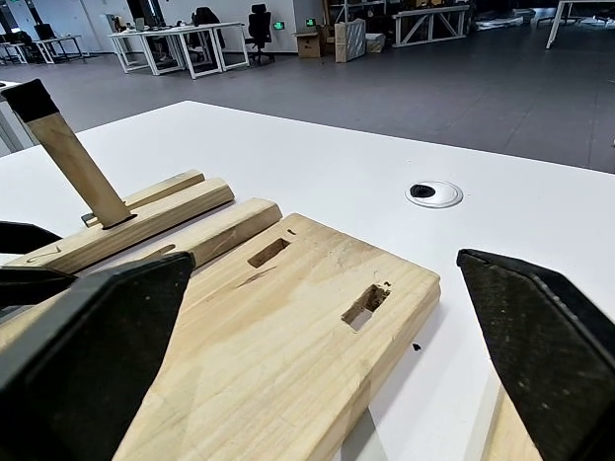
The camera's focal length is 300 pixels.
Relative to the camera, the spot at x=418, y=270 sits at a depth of 8 in.
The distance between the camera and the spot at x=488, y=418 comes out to 6 in.
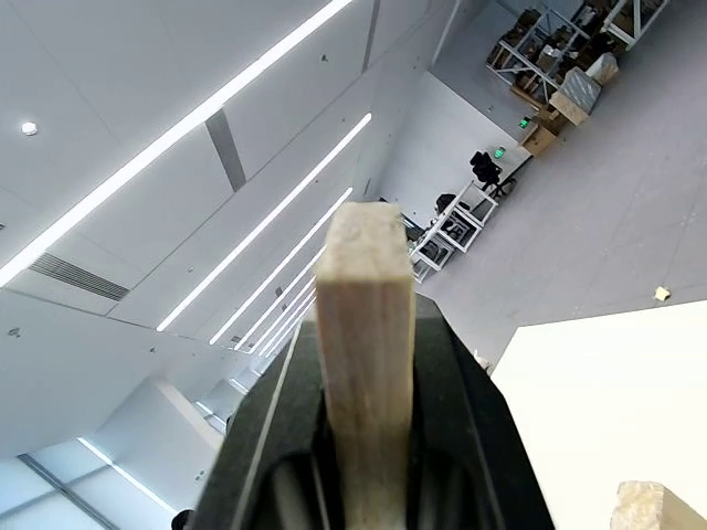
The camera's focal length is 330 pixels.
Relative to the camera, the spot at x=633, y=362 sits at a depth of 18 in.
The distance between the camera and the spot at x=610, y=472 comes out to 15 in.
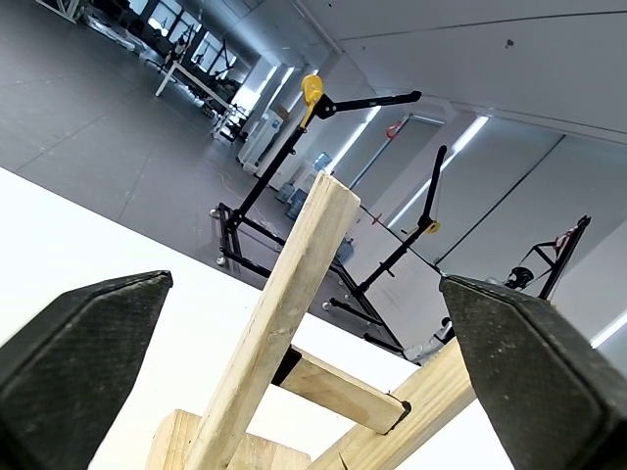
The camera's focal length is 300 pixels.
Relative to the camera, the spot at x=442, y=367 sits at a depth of 7 in.
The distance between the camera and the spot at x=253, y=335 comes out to 5 in.
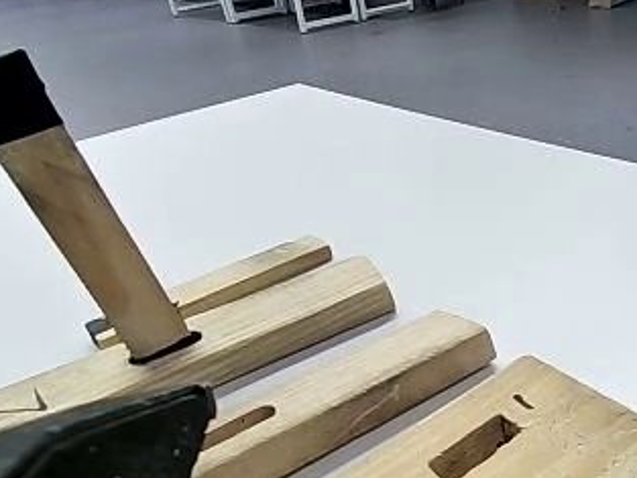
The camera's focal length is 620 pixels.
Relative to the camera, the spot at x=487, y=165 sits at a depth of 20 in.
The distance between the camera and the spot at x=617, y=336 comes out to 11 in.
